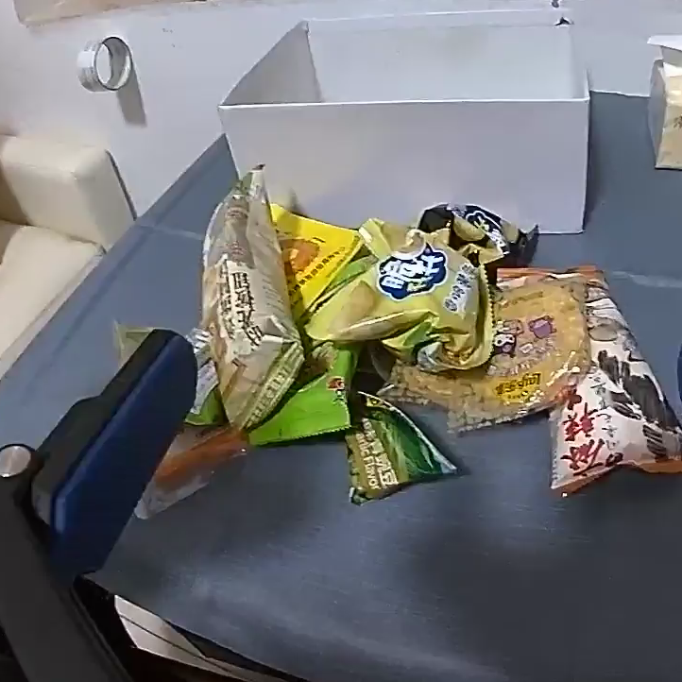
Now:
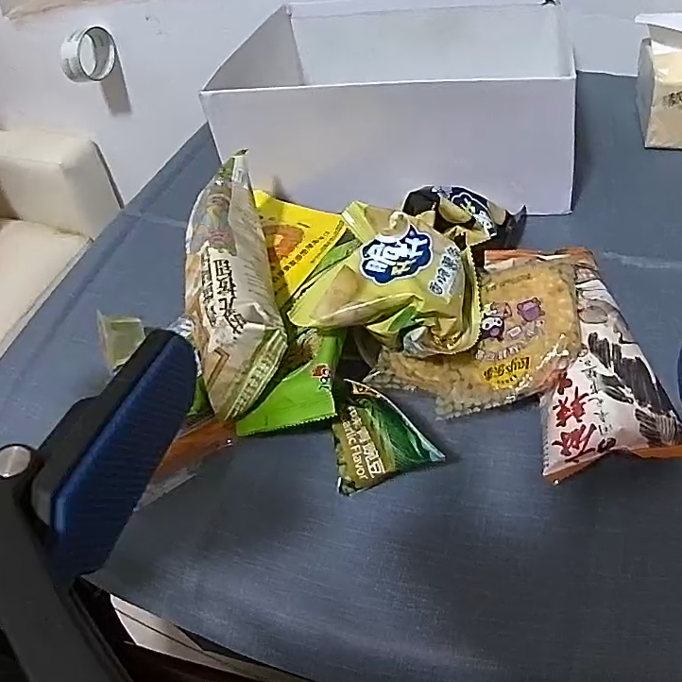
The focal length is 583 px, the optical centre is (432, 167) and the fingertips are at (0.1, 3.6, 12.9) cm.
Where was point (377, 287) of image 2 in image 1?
[393, 302]
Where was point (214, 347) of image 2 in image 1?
[232, 358]
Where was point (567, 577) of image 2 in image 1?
[573, 587]
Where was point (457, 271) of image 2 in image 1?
[471, 288]
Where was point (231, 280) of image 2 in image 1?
[250, 293]
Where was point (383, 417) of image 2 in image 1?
[397, 430]
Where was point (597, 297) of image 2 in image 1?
[607, 315]
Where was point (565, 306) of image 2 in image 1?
[576, 324]
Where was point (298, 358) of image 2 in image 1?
[313, 370]
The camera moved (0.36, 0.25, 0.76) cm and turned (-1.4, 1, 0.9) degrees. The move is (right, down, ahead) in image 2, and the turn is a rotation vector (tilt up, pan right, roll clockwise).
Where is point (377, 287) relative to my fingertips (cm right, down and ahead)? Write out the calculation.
Match in image 1: (393, 302)
Lens distortion: small
With the camera's turn undone = (393, 302) rotated by (1.4, -1, -0.9) degrees = (385, 288)
Parallax in x = 385 − 377 = 8 px, too small to triangulate
Depth ≈ 28.9 cm
Right of the camera = (x − centre x) × depth / focal length = (377 − 432) × 28.9 / 583 = -2.7 cm
Down from the camera = (y − centre y) × depth / focal length = (287 − 167) × 28.9 / 583 = 5.9 cm
Offset = (right, down, depth) − fingertips = (-2.7, 5.9, 28.9) − (0.1, 3.6, 12.9) = (-2.8, 2.3, 16.0) cm
Between the fingers? no
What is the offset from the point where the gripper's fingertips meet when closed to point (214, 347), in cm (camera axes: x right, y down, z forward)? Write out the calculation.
Match in image 1: (232, 358)
Lens distortion: too large to triangulate
Depth ≈ 28.6 cm
Right of the camera ≈ -11.7 cm
Down from the camera ≈ 9.6 cm
Offset = (right, down, depth) − fingertips = (-11.7, 9.6, 28.6) − (0.1, 3.6, 12.9) = (-11.8, 6.0, 15.7) cm
Between the fingers? no
